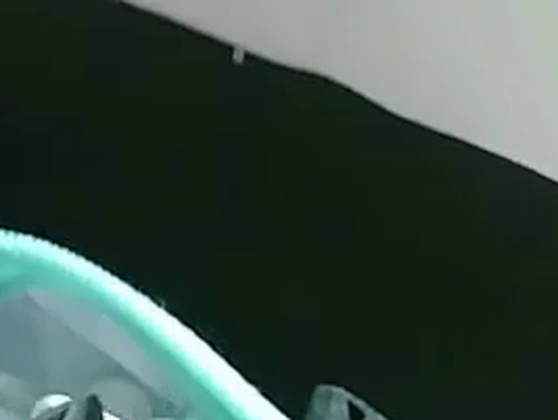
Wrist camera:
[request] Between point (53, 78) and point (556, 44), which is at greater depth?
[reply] Point (53, 78) sits farther back.
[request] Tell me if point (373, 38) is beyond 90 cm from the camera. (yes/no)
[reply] No
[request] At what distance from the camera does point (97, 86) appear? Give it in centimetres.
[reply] Depth: 46.5 cm.
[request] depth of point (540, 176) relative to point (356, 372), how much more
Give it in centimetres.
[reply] It's 6.0 cm deeper.
